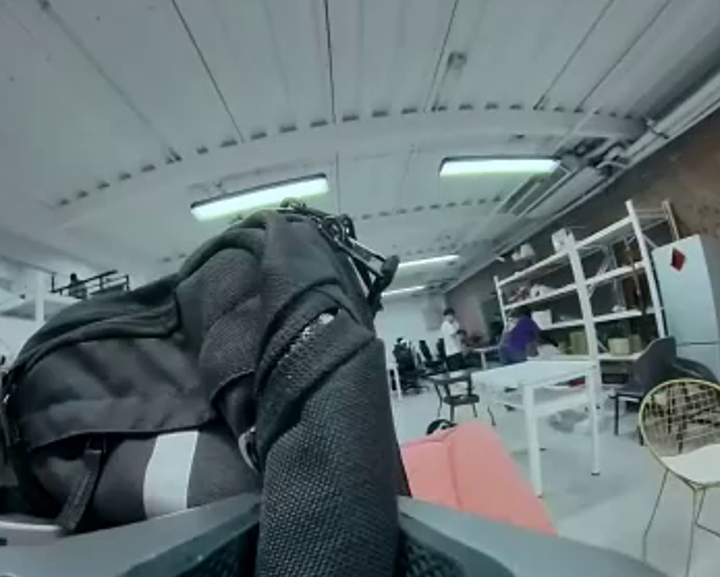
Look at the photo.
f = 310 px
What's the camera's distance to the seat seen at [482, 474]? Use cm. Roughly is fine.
71 centimetres

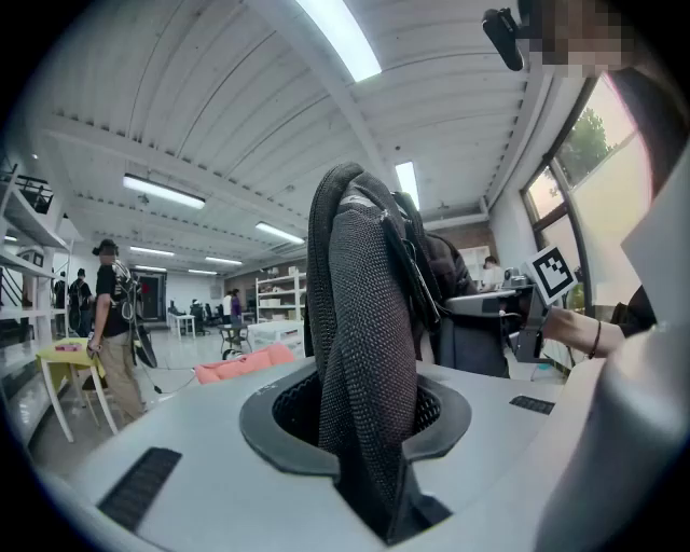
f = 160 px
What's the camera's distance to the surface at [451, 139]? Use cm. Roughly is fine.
150 centimetres

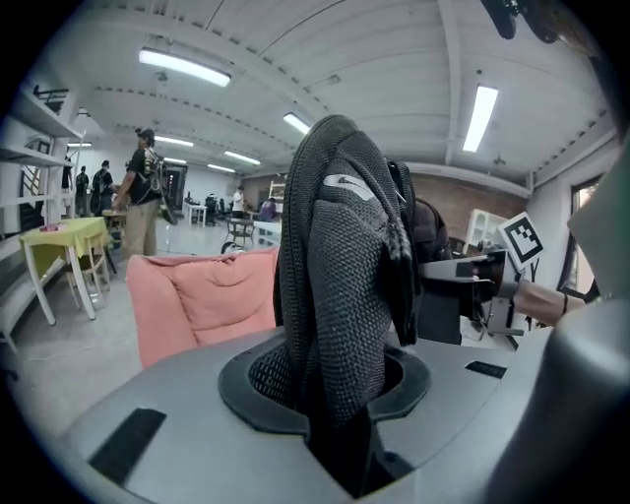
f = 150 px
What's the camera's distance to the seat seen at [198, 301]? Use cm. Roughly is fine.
36 centimetres

